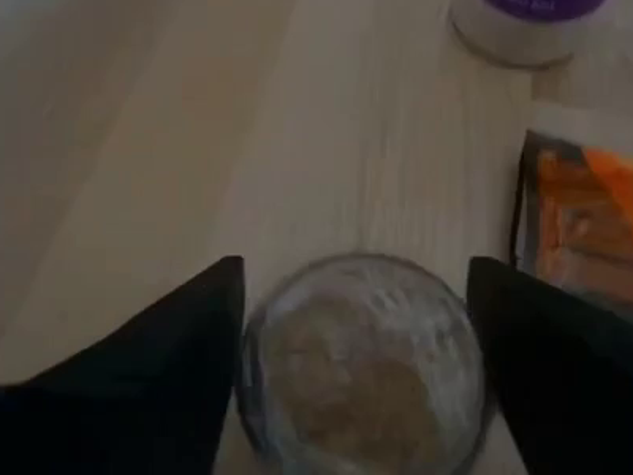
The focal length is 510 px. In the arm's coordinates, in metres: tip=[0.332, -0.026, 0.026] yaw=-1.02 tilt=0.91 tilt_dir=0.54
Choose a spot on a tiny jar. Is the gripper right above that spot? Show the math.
Tiny jar: pixel (360, 366)
Going straight down, the gripper lands at: (359, 284)
Gap right in the image: about -0.002 m
Gap up in the image: about -0.020 m
Image right, in the arm's axes = (cos(yaw), sin(yaw)) = (cos(-1.02), sin(-1.02)) = (0.523, -0.852)
Image up, in the arm's axes = (-sin(yaw), cos(yaw)) = (0.852, 0.523)
Move = gap right * image right + gap up * image up = -0.002 * (0.523, -0.852) + (-0.020) * (0.852, 0.523) = (-0.018, -0.009) m
Goal = tip + move = (0.332, -0.026) + (-0.018, -0.009) = (0.314, -0.035) m
Distance to move = sqrt((-0.018)^2 + (-0.009)^2) = 0.02012 m
Lined up (within 0.02 m)? 0.02012 >= 0.02, so no
